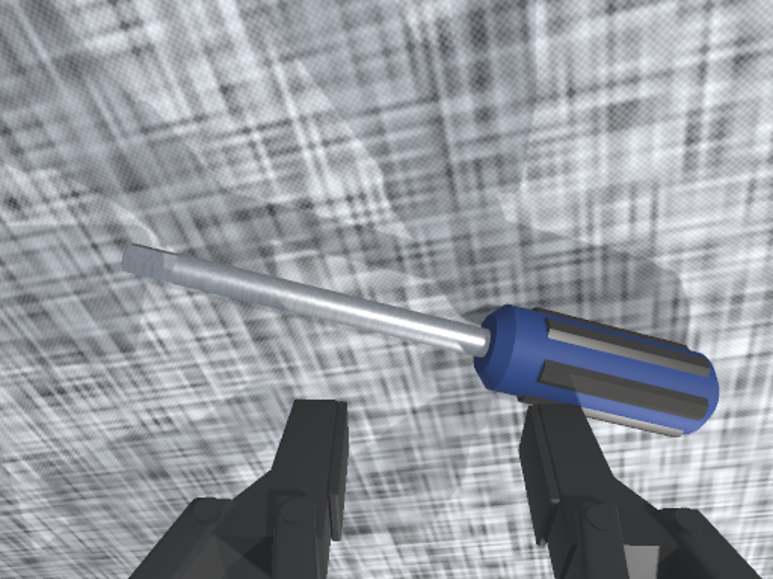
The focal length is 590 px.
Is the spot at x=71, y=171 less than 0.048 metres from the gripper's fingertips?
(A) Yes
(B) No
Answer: (B) No
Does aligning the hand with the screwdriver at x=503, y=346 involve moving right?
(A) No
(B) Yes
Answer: (B) Yes
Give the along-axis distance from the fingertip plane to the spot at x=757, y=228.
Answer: 0.019 metres
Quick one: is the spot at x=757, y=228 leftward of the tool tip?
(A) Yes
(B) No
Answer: (B) No
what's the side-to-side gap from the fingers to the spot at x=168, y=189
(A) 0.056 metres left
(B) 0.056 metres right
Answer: (A) 0.056 metres left
